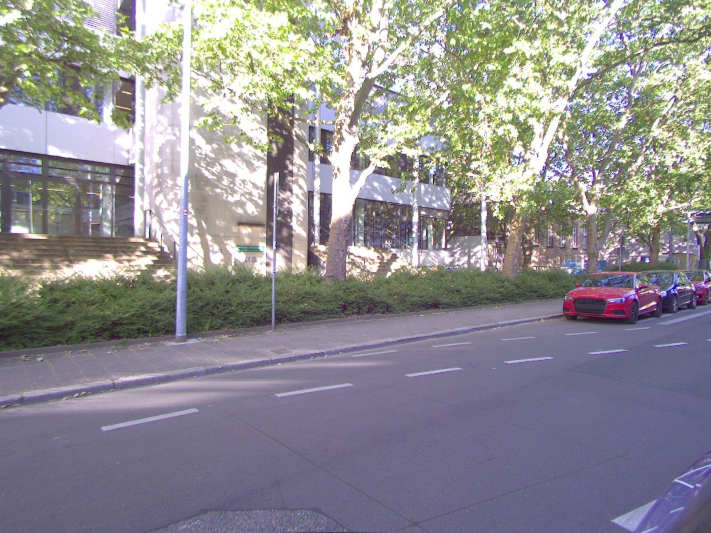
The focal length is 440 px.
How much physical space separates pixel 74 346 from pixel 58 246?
8.41 metres

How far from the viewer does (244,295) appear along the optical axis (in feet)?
30.9

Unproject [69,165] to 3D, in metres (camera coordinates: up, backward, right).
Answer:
(4.93, -21.64, -14.51)

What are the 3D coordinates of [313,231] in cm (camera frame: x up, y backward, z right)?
(162, -2111, -202)

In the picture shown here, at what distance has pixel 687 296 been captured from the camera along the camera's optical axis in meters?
16.4

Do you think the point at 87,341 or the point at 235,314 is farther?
the point at 235,314

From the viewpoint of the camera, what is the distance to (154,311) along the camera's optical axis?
8049 millimetres

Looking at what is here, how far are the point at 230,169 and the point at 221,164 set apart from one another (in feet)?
1.26

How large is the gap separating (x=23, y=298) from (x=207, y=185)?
33.9ft

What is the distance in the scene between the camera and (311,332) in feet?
29.8

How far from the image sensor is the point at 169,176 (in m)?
16.1

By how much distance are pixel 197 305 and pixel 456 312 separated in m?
7.52

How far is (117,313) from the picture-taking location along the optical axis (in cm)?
747

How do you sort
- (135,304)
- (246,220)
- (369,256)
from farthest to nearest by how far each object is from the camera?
(369,256)
(246,220)
(135,304)

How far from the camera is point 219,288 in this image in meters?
9.19

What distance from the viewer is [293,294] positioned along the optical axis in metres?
10.2

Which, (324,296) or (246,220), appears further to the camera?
(246,220)

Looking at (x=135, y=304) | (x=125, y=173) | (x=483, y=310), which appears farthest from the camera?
(x=125, y=173)

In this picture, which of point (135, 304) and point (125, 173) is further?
point (125, 173)

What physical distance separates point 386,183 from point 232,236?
15300 mm

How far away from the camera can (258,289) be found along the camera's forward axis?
33.6ft

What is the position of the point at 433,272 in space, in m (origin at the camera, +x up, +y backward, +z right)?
(-0.20, -15.76, 2.75)

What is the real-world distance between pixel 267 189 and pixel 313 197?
332 centimetres
